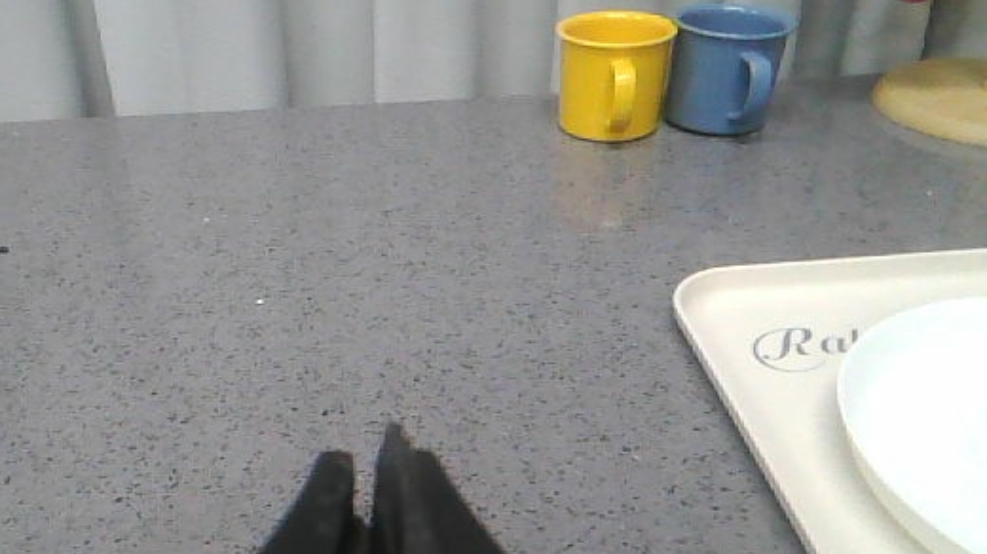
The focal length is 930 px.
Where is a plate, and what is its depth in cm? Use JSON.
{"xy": [913, 376], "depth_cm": 37.9}
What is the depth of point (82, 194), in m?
0.589
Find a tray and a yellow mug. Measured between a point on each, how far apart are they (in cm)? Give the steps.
Tray: at (769, 329), depth ≈ 42.4 cm
Yellow mug: at (614, 52), depth ≈ 58.4 cm
Gap in the image plane ≈ 17.2 cm
Depth gap = 58.4 − 42.4 = 16.0 cm
Straight-line distance = √(gap in the image plane² + depth gap²) = √(17.2² + 16.0²) = 23.5 cm
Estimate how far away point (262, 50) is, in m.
0.689
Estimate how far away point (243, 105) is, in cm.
70.8
